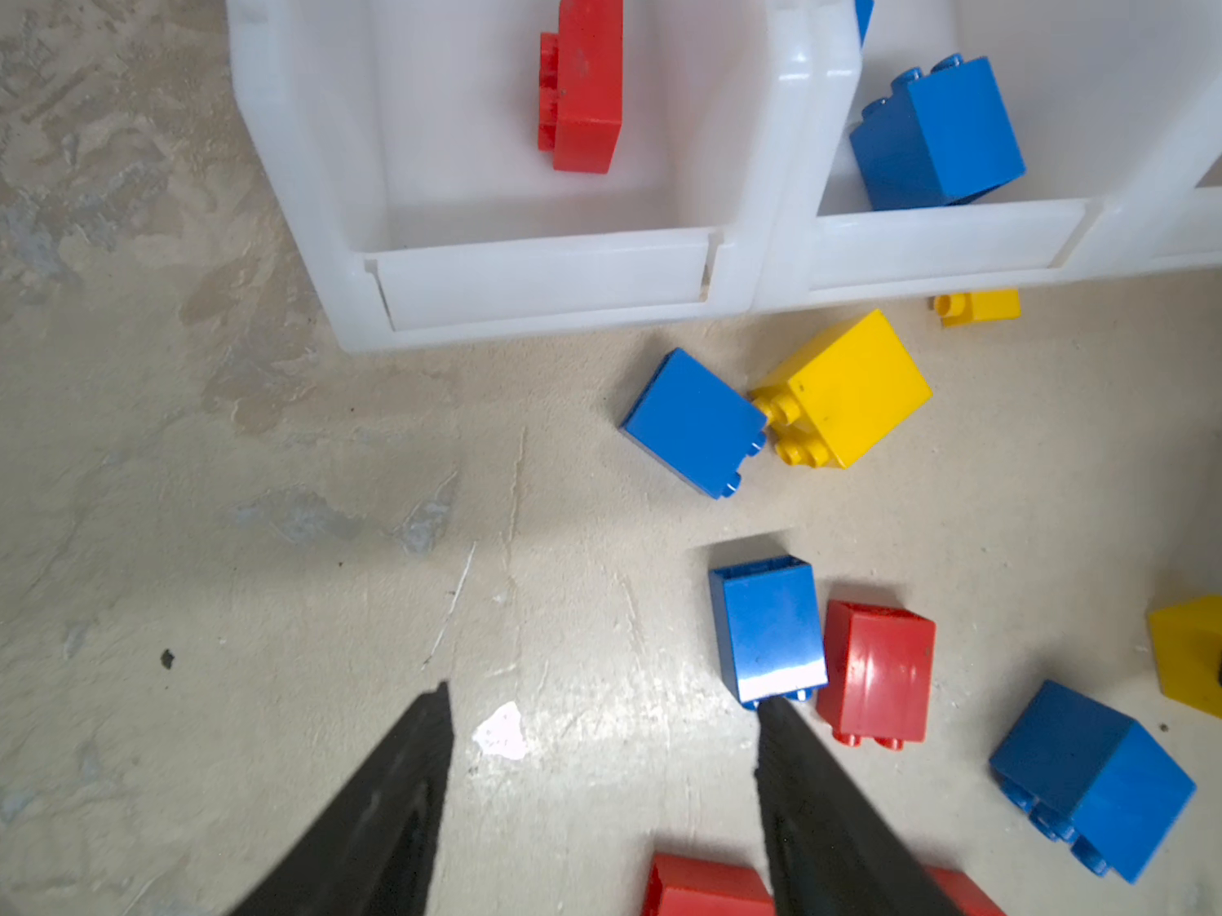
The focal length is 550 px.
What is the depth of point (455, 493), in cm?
18.6
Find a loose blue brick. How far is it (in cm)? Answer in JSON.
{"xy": [769, 625], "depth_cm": 18.2}
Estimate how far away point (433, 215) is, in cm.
18.6
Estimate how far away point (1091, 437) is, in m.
0.22
